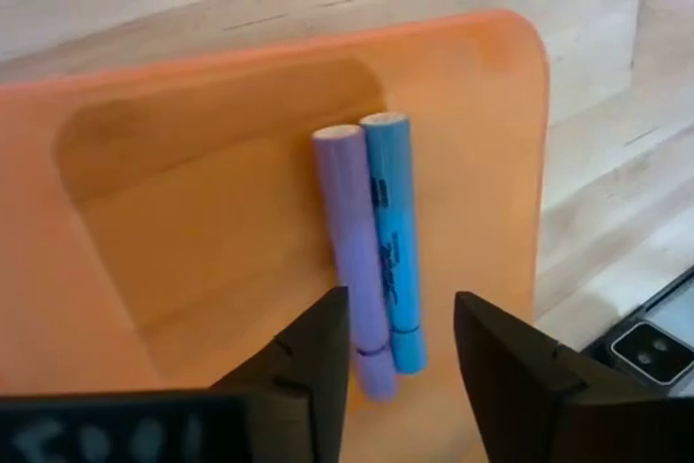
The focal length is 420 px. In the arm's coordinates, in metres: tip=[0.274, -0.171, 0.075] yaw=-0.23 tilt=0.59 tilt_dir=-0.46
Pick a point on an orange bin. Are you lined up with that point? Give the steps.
Orange bin: pixel (212, 167)
Where the gripper would land: (304, 220)
Offset right in the picture ≈ -0.029 m
Offset up in the picture ≈ 0.025 m
Picture right, in the arm's axes = (cos(yaw), sin(yaw)) = (cos(-0.23), sin(-0.23)) = (0.974, -0.228)
Picture up, in the arm's axes = (-sin(yaw), cos(yaw)) = (0.228, 0.974)
Move = offset right × picture right + offset up × picture up = -0.029 × (0.974, -0.228) + 0.025 × (0.228, 0.974) = (-0.023, 0.031) m
Target = tip + move = (0.274, -0.171) + (-0.023, 0.031) = (0.251, -0.140) m
Distance to move = √((-0.023)² + 0.031²) = 0.039 m
Lined up (within 0.02 m)? 0.039 ≥ 0.02, so no
